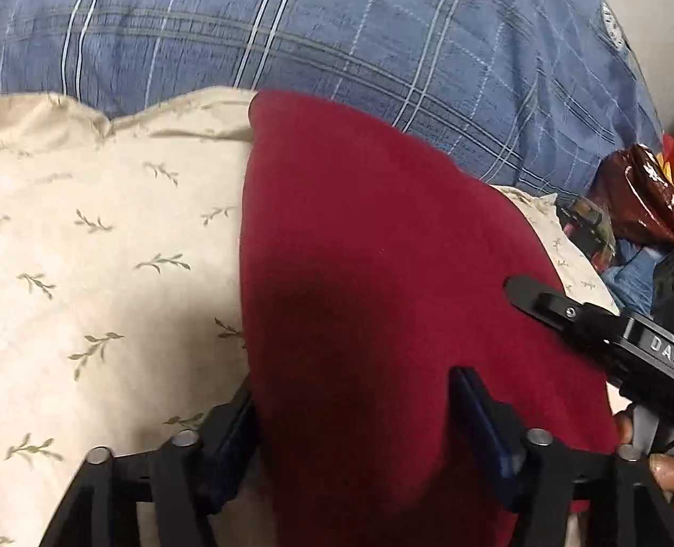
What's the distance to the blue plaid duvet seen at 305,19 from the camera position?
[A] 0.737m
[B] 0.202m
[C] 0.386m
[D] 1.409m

B

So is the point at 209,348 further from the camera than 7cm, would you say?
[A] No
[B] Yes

B

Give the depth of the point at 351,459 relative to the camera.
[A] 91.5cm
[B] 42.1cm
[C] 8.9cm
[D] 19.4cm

C

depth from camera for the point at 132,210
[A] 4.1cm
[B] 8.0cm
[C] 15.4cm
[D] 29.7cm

C

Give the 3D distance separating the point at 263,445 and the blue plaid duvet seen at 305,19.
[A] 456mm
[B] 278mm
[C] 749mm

B

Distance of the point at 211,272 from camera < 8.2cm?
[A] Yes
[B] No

B

